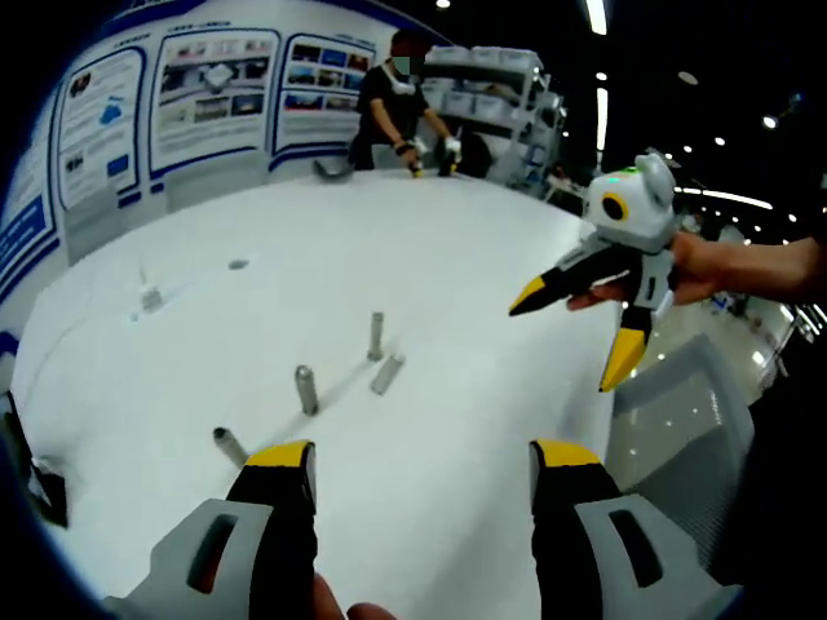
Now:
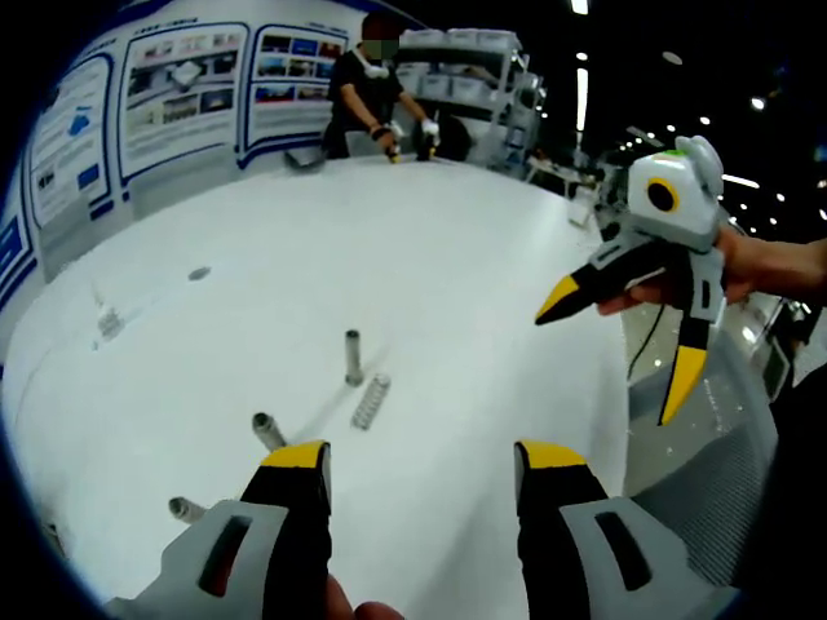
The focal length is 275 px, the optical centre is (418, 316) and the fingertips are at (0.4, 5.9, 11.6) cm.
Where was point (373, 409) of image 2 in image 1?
[387, 381]
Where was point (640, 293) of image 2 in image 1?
[601, 292]
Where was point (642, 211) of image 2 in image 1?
[600, 220]
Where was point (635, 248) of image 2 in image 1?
[596, 253]
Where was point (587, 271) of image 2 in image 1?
[554, 273]
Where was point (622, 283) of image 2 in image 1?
[587, 283]
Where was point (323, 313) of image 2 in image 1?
[350, 302]
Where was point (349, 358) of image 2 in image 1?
[372, 337]
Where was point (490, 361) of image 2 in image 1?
[493, 351]
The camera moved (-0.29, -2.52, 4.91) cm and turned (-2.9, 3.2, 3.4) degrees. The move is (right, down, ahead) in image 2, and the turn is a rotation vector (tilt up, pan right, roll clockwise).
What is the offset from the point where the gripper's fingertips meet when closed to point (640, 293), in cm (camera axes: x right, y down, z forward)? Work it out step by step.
In image 1: (601, 292)
Lens distortion: too large to triangulate
Depth by eye ≈ 17.3 cm
Right of the camera ≈ 18.5 cm
Down from the camera ≈ -1.9 cm
Offset = (right, down, depth) − fingertips = (18.5, -1.9, 17.3) − (0.4, 5.9, 11.6) = (18.1, -7.8, 5.7) cm
Is that point where the fingertips would close? no
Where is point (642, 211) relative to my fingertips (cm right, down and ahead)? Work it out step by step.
In image 1: (600, 220)
Lens distortion: too large to triangulate
Depth by eye ≈ 14.2 cm
Right of the camera ≈ 16.8 cm
Down from the camera ≈ -7.9 cm
Offset = (right, down, depth) − fingertips = (16.8, -7.9, 14.2) − (0.4, 5.9, 11.6) = (16.4, -13.8, 2.6) cm
Is that point where the fingertips would close? no
